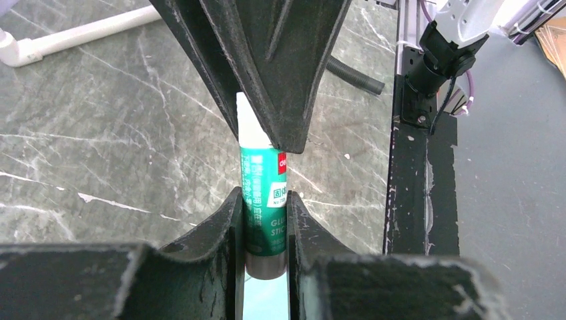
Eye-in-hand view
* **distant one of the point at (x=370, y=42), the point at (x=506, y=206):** point at (x=370, y=42)
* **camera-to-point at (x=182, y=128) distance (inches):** 18
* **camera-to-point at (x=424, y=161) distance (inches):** 20
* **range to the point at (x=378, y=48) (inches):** 24
